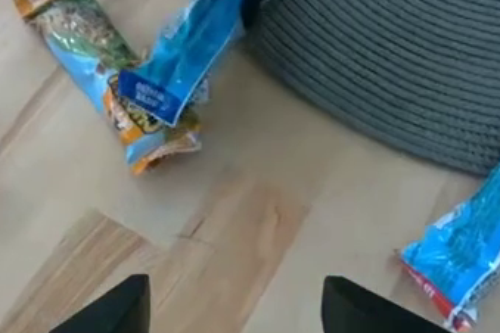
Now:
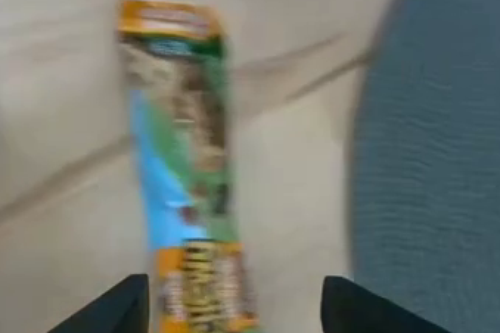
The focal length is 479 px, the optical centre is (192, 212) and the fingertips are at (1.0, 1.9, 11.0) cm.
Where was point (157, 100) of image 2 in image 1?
[55, 27]
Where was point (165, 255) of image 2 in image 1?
[102, 100]
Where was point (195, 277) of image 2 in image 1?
[123, 97]
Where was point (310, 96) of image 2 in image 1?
out of view
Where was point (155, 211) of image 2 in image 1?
[85, 83]
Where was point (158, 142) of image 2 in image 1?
[66, 45]
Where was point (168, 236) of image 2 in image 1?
[98, 88]
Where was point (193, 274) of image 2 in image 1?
[121, 96]
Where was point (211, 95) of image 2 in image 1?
[89, 10]
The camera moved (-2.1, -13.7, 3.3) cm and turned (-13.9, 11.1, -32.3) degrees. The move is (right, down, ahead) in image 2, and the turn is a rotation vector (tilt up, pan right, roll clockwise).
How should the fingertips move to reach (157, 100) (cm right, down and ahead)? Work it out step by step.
In image 1: (55, 27)
Lens distortion: small
Corrected for the turn = (55, 27) rotated by (13.9, -11.1, 32.3) degrees = (110, -222)
Disparity in y = -222 − 100 = -322 px
Pixels from centre = -222 − 212 = -434 px
Depth = (focal length × move down − pixels from centre × move ahead) / disparity = (479 × (-13.7) − (-434) × 3.3) / (-322) = (-6562.3 − (-1432.2)) / (-322) = -5130.1 / (-322) = 15.9 cm
Right of the camera = (x − centre x) × depth / focal length = (157 − 192) × 15.9 / 479 = -1.2 cm
Down from the camera = (y − centre y) × depth / focal length = (100 − 212) × 15.9 / 479 = -3.7 cm
From the fingertips = (right, down, depth) − fingertips = (-1.2, -3.7, 15.9) − (1.0, 1.9, 11.0) = (-2.2, -5.6, 4.9) cm
Between the fingers? no
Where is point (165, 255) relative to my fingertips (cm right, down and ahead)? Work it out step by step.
In image 1: (102, 100)
Lens distortion: small
Corrected for the turn = (102, 100) rotated by (13.9, -11.1, 32.3) degrees = (113, -100)
Disparity in y = -100 − 255 = -355 px
Pixels from centre = -100 − 212 = -312 px
Depth = (focal length × move down − pixels from centre × move ahead) / disparity = (479 × (-13.7) − (-312) × 3.3) / (-355) = (-6562.3 − (-1029.6)) / (-355) = -5532.7 / (-355) = 15.6 cm
Right of the camera = (x − centre x) × depth / focal length = (165 − 192) × 15.6 / 479 = -0.9 cm
Down from the camera = (y − centre y) × depth / focal length = (255 − 212) × 15.6 / 479 = 1.4 cm
From the fingertips = (right, down, depth) − fingertips = (-0.9, 1.4, 15.6) − (1.0, 1.9, 11.0) = (-1.9, -0.5, 4.6) cm
Between the fingers? no
